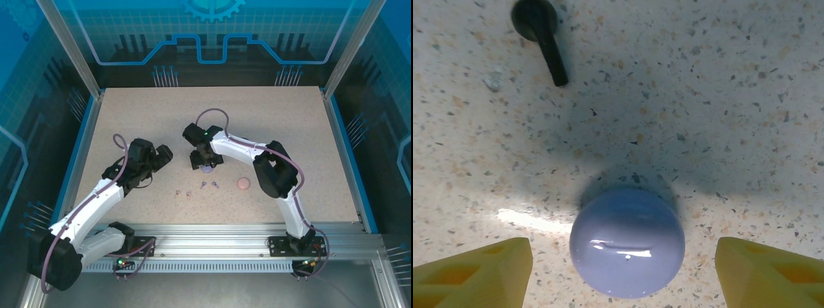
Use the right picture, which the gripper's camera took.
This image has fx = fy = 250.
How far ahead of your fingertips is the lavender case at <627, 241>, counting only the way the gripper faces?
0.6 centimetres
